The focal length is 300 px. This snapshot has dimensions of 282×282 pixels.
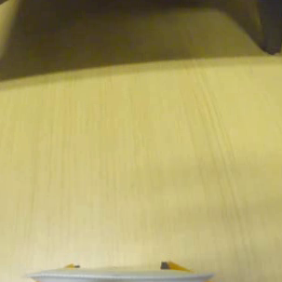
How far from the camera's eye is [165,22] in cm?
30.3

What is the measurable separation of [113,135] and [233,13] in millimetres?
226

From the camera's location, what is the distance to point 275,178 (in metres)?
0.20

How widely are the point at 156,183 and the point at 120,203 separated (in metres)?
0.03

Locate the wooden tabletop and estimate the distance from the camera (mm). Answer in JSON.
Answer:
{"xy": [115, 162], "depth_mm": 214}

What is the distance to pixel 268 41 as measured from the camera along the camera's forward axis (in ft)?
0.89

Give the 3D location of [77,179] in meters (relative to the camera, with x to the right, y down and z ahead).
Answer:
(-0.044, 0.030, 0.208)

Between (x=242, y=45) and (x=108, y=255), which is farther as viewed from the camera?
(x=242, y=45)

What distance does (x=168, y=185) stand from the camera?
0.20 metres

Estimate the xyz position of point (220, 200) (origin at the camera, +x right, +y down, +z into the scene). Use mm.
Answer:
(54, 45, 197)

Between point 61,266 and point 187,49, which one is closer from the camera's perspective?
point 61,266

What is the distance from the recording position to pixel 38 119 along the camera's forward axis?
236 millimetres

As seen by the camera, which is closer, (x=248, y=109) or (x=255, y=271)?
(x=255, y=271)

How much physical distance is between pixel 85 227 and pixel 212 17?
27.9cm

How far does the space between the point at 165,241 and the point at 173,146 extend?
3.07 inches

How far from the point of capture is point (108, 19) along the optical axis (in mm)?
308

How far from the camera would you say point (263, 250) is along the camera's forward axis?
17.6 centimetres

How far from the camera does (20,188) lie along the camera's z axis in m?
0.20
